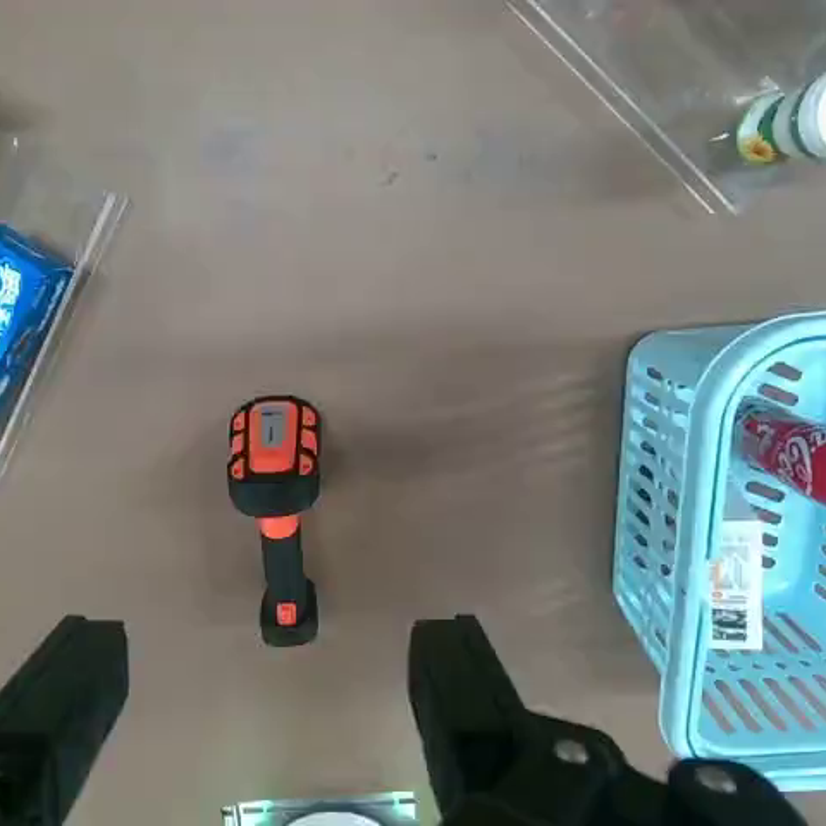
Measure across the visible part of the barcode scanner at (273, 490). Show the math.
Physical size ≈ 20.1 cm
Edges: (270, 644), (275, 396)
Size in pixels = √((275 - 270)² + (644 - 396)²) = 248 px
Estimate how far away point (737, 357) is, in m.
0.367
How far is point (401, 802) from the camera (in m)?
0.677
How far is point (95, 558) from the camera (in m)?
0.597
